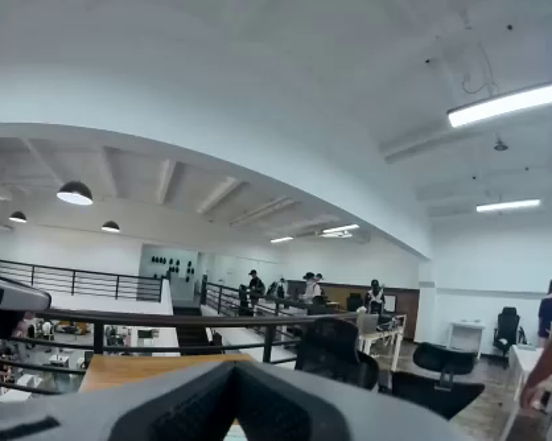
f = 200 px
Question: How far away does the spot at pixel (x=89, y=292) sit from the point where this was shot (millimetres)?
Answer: 3736 mm

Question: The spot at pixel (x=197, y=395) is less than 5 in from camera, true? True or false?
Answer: true

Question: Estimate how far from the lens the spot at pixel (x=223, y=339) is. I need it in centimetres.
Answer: 418.7 cm

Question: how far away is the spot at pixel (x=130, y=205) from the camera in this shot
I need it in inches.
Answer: 191.6 in

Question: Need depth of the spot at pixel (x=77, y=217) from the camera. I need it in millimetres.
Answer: 3892 mm

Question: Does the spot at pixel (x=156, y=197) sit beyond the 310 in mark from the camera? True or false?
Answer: false

